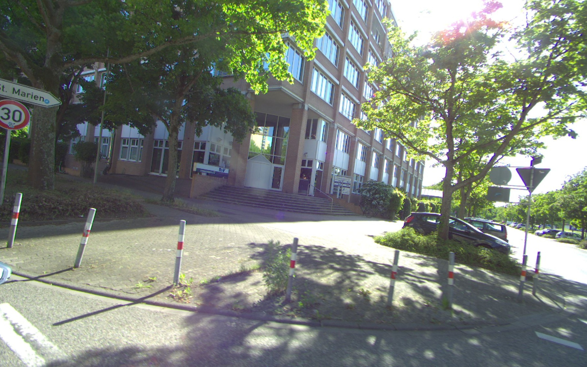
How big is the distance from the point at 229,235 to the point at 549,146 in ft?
59.9

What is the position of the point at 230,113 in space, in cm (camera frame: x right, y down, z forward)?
(-286, -334, 1340)

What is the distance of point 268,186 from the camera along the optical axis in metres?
26.7

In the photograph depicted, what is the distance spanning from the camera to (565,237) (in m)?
43.2

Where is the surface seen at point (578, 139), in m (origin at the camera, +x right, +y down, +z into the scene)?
(8.61, -1.52, 9.16)

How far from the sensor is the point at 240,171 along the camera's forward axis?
21.6 meters

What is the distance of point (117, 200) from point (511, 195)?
11.6 meters

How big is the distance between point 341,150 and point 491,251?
21088mm

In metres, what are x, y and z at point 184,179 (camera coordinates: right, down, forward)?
(-8.86, -0.98, 24.31)

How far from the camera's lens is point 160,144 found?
28.2 meters

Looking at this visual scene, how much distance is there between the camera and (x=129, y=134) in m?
29.6

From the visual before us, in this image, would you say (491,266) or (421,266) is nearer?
(421,266)

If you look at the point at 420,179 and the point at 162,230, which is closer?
the point at 162,230

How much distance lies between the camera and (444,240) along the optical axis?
417 inches

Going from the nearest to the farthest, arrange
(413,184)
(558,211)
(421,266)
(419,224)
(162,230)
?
(162,230)
(421,266)
(419,224)
(558,211)
(413,184)

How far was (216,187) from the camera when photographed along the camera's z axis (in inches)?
781

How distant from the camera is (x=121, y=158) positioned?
30532mm

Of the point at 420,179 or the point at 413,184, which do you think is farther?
the point at 420,179

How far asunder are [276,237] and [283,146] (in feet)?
71.8

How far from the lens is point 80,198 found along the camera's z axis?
7.89 meters

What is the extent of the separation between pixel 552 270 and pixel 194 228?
44.2ft

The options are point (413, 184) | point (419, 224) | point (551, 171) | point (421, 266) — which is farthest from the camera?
point (413, 184)

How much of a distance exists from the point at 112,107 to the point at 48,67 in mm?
6364
